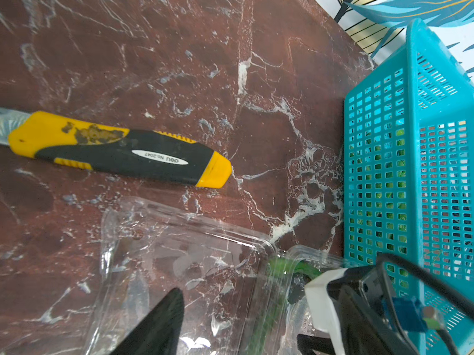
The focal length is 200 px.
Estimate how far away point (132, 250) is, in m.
0.157
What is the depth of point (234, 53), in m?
0.215
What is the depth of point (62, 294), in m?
0.134
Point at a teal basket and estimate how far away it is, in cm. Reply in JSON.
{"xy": [413, 173], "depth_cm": 20.5}
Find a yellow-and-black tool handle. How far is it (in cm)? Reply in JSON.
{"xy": [164, 156], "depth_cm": 15.3}
